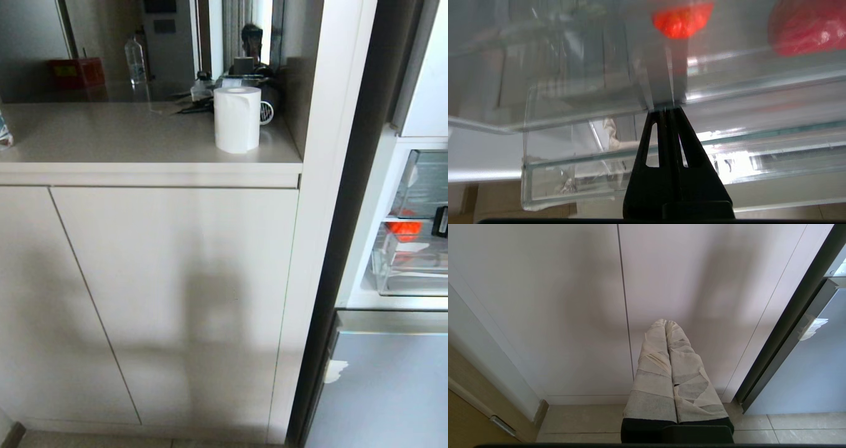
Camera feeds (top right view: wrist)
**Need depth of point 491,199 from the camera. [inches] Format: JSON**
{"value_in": 46.5}

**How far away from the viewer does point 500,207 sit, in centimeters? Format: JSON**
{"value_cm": 116.0}

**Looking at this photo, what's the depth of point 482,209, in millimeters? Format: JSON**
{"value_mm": 1182}

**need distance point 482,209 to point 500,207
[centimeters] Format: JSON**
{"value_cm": 12.2}

